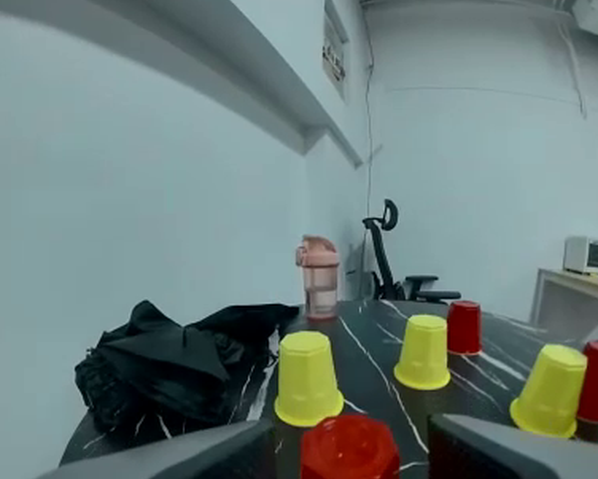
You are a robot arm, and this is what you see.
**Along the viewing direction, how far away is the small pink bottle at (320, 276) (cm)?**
About 50.2 centimetres

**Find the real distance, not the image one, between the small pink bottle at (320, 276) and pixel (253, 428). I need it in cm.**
About 43.8 centimetres

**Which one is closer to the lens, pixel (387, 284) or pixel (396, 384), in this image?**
Pixel (396, 384)

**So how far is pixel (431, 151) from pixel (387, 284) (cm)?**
About 108.2 centimetres

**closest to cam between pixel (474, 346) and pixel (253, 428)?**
Pixel (253, 428)

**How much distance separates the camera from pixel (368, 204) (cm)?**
About 178.8 centimetres

